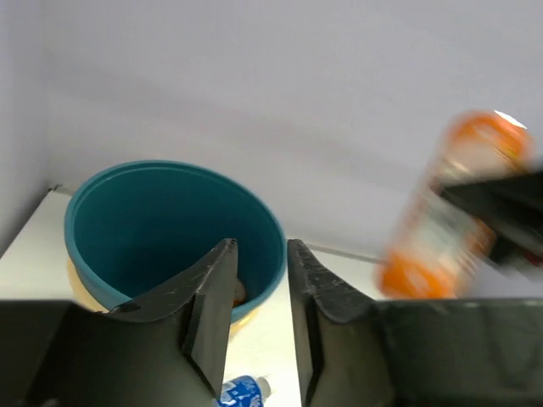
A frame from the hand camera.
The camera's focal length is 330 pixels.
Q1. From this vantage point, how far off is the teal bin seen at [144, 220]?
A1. 47.6 centimeters

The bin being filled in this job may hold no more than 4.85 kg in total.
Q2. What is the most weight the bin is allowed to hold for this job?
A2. The bin may hold at most 4.85 kg.

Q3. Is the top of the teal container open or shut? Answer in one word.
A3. Open

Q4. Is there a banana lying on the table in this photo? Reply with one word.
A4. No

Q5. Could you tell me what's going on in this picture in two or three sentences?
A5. A teal bin stands on a white surface against a pale wall, with dark gripper fingers in the foreground. A blurry orange and clear bottle-like object is held by something black on the right. A small blue and white item lies on the surface near the gripper.

